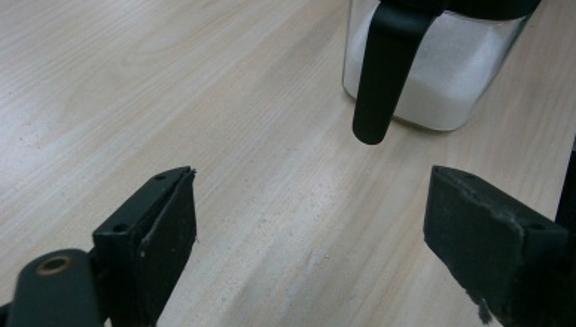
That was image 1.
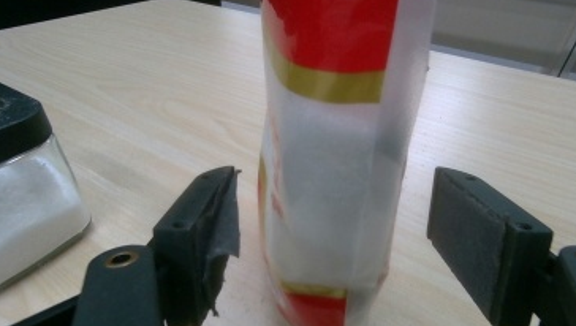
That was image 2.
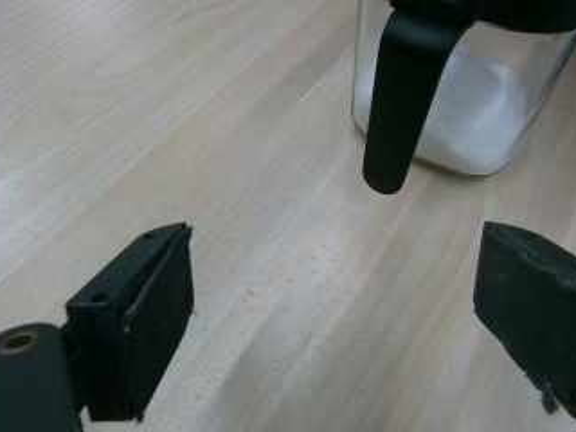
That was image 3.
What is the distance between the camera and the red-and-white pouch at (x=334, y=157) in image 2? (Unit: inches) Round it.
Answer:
Estimated at 3 inches.
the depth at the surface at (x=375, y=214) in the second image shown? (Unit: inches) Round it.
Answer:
It's about 4 inches away.
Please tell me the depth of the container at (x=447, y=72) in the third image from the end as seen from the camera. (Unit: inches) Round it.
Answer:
I'd estimate 6 inches.
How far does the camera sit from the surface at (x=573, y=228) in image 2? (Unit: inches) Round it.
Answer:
Somewhere near 9 inches.
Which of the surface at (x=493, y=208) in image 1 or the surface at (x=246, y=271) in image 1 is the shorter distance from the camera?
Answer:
That would be the surface at (x=493, y=208) in image 1.
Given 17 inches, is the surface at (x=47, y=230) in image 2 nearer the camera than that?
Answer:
yes
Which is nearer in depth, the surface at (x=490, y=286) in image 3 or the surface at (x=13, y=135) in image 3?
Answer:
The surface at (x=490, y=286) in image 3, it seems.
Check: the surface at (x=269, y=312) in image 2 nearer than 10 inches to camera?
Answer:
yes
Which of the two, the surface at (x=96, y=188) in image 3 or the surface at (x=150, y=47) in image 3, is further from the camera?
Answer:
I think the surface at (x=150, y=47) in image 3.
